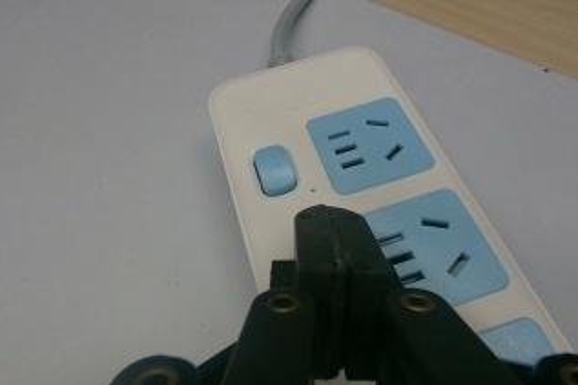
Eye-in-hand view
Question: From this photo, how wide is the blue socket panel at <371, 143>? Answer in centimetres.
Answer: 3.3 centimetres

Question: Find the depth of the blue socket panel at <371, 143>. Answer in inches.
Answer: 5.2 inches

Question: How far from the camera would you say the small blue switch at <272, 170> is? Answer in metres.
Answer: 0.128 metres

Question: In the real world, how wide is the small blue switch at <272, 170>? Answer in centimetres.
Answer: 1.2 centimetres

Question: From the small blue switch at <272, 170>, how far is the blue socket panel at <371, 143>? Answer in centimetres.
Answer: 3.4 centimetres

